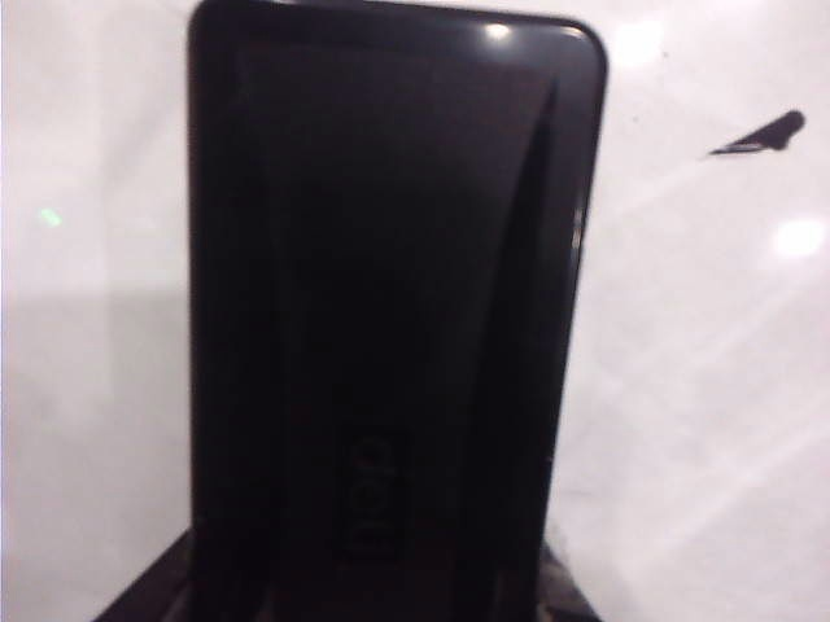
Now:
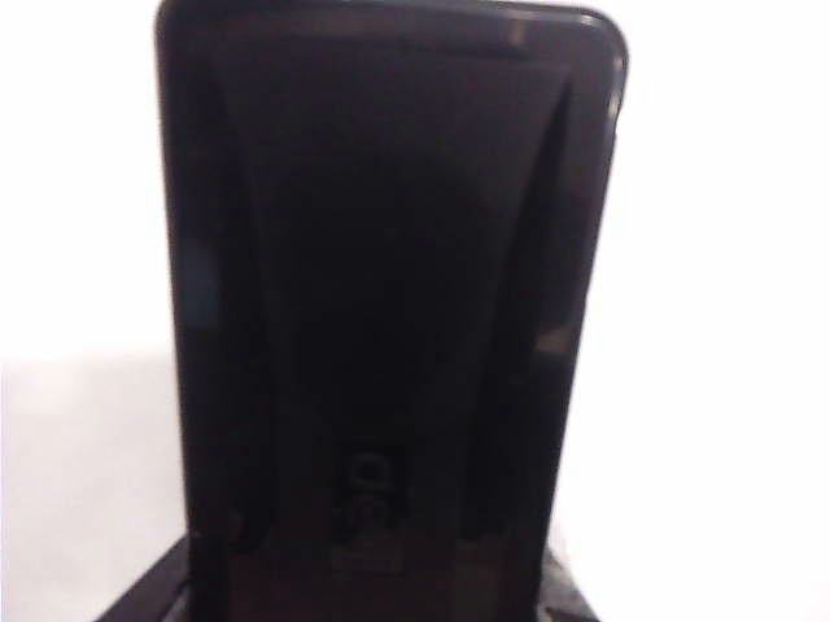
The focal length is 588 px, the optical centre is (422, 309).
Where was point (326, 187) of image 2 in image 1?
moved
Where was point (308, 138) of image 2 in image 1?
moved
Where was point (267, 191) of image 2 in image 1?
moved
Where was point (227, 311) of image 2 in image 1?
moved
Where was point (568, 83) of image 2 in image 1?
moved
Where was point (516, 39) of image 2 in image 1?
moved
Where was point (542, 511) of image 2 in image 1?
on the gripper
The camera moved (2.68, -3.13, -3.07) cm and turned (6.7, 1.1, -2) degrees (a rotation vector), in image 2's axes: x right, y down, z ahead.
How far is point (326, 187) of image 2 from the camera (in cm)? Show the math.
Same point in image 1: it moved, so can't triangulate
Estimated depth ≈ 6.9 cm
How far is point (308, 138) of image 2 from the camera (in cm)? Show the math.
Same point in image 1: it moved, so can't triangulate
Estimated depth ≈ 6.8 cm
